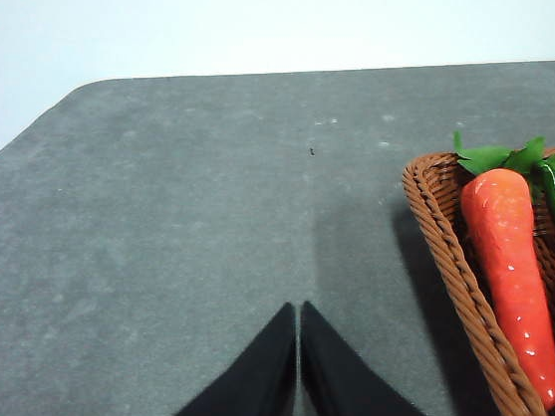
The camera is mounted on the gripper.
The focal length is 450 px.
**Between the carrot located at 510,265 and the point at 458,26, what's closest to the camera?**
the carrot located at 510,265

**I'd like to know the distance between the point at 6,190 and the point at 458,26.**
636 millimeters

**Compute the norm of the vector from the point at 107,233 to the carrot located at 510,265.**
298 millimeters

